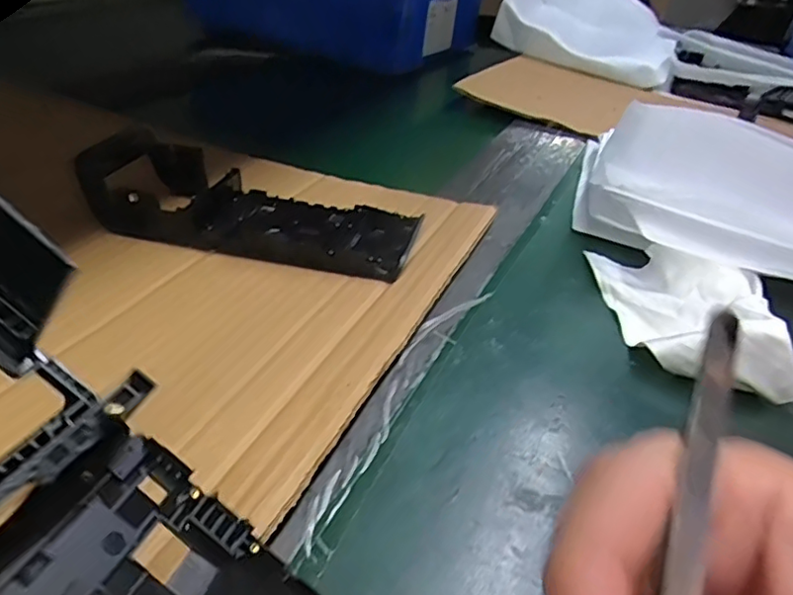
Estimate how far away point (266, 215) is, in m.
0.377
